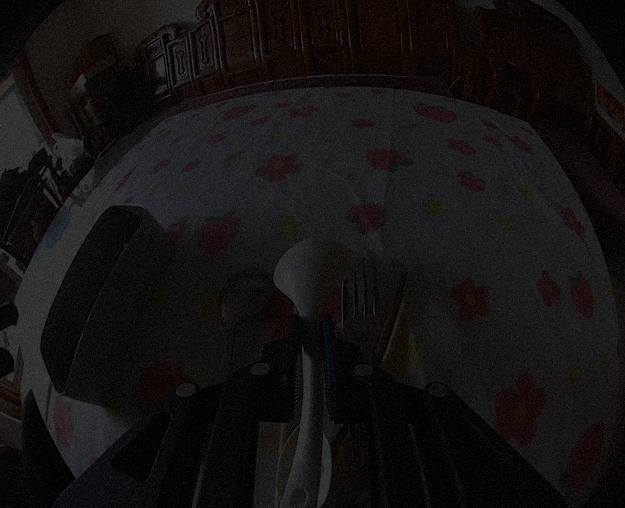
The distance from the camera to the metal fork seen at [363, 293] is 0.17 metres.
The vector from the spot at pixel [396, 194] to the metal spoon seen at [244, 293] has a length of 0.16 metres.
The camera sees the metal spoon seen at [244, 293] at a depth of 0.18 metres.
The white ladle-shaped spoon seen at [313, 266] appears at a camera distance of 0.14 metres.
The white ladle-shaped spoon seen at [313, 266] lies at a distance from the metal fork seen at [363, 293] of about 0.05 metres.
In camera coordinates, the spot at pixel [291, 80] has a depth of 0.85 metres.
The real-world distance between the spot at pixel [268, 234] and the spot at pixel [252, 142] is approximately 0.19 metres.
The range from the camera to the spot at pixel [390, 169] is 0.23 metres.
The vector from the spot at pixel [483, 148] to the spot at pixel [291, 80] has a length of 0.95 metres.
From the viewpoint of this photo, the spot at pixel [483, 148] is 0.24 metres away.
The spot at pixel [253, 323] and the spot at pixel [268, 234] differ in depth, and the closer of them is the spot at pixel [253, 323].
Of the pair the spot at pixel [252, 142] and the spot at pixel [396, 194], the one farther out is the spot at pixel [252, 142].
